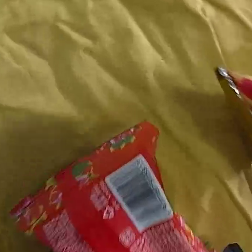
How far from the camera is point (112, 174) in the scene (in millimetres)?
89

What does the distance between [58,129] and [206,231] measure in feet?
0.307

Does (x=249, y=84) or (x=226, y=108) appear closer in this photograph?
(x=249, y=84)

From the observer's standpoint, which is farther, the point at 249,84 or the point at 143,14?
the point at 143,14

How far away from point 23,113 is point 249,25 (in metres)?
0.126

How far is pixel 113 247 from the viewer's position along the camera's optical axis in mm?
83

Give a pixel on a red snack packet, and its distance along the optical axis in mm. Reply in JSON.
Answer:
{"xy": [121, 225], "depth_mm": 85}

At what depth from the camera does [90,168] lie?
0.097 m

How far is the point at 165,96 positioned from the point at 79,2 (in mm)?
65

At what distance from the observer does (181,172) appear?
10.7 cm

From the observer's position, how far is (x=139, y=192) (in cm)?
8.7

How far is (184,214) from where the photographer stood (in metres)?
0.108

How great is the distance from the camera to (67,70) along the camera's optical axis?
10.4 cm

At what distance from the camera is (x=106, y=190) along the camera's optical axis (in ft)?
0.286

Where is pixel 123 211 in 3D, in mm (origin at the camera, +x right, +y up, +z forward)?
(-1, -33, 86)

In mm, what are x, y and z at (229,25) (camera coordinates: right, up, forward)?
(52, 57, 105)

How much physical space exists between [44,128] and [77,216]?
0.146ft
